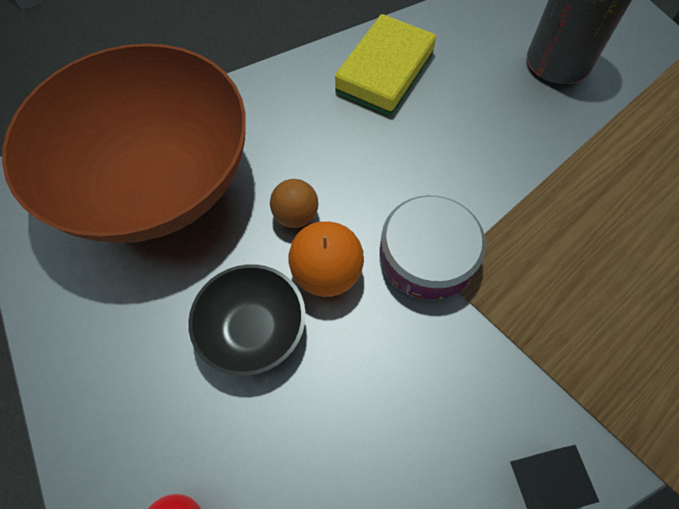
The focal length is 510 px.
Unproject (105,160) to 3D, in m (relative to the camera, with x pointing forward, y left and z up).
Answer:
(0.482, 0.223, 0.089)

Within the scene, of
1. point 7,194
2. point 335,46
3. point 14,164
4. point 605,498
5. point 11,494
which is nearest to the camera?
point 605,498

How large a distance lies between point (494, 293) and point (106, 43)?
1.618m

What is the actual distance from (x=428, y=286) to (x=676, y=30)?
0.441m

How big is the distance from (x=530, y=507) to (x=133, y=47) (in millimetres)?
492

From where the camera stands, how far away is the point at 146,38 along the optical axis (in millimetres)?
1608

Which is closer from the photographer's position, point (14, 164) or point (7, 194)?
point (14, 164)

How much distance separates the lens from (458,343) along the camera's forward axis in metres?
0.409

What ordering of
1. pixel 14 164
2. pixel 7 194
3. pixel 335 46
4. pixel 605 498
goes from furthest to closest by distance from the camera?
1. pixel 335 46
2. pixel 7 194
3. pixel 14 164
4. pixel 605 498

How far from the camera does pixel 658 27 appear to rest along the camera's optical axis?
1.847ft

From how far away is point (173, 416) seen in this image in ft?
1.269

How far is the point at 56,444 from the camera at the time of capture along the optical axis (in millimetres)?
378

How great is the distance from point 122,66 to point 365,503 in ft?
1.399

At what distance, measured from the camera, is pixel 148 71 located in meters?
0.473

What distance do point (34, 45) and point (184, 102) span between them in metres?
1.473

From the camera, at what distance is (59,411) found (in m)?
0.389

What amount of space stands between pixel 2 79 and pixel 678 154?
5.791 ft

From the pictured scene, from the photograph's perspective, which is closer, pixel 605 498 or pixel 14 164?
pixel 605 498

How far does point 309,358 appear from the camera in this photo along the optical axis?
40.5 centimetres

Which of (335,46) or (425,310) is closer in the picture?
(425,310)

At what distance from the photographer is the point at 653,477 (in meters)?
0.365

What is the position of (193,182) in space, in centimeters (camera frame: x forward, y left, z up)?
(47.4, 13.6, 6.7)

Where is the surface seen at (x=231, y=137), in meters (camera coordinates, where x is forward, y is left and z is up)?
(0.459, 0.098, 0.106)
